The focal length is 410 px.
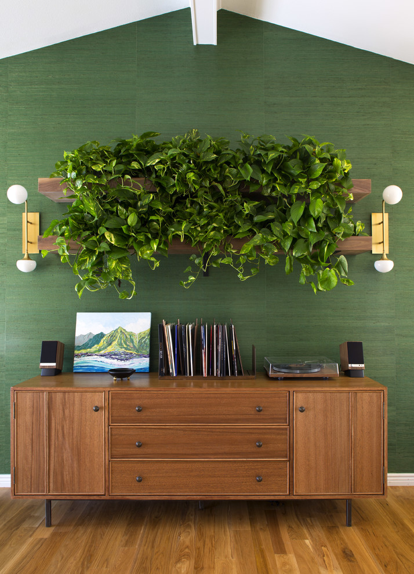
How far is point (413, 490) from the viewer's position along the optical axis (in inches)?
99.2

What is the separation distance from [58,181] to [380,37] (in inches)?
82.1

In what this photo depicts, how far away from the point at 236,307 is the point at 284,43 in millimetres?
1723

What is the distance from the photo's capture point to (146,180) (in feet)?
7.08

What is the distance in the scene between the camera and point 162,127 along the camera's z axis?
2.61 metres

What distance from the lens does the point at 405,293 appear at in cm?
262

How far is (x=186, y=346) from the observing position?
2.35 meters

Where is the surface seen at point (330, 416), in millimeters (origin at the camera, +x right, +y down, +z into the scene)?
(640, 670, 2109)

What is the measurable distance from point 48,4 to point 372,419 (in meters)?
2.87

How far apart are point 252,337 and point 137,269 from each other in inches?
33.7

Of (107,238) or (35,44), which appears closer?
(107,238)

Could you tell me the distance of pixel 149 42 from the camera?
262 centimetres

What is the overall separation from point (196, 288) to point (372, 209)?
4.07 ft

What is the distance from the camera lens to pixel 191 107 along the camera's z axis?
2611 mm

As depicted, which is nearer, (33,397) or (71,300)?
(33,397)

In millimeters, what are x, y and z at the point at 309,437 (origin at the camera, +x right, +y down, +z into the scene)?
(533, 779, 2104)

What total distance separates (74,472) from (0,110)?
2258mm

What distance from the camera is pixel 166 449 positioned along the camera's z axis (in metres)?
2.09

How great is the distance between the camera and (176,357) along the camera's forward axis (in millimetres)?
2336

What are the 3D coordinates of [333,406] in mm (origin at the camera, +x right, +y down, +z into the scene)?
(659, 623, 2113)

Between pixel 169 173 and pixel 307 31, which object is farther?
pixel 307 31
